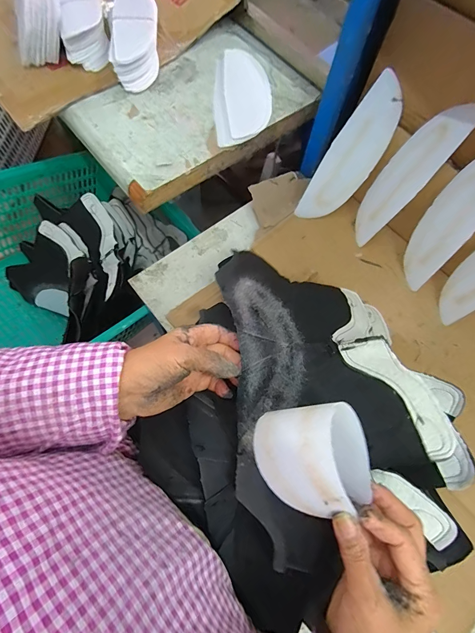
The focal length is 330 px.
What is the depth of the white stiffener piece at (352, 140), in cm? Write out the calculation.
Endpoints: (396, 76), (298, 217)
Physical size: about 26.6 cm
Apparent size = sqrt((396 - 298)^2 + (217 - 76)^2) = 172 px
Depth = focal length * physical size / apparent size = 330 * 26.6 / 172 = 51.0 cm
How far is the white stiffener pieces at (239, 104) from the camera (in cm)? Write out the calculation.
Endpoints: (235, 48), (235, 145)
Physical size: about 17.1 cm
Apparent size = 145 - 48 = 97 px
Depth = focal length * physical size / apparent size = 330 * 17.1 / 97 = 58.2 cm
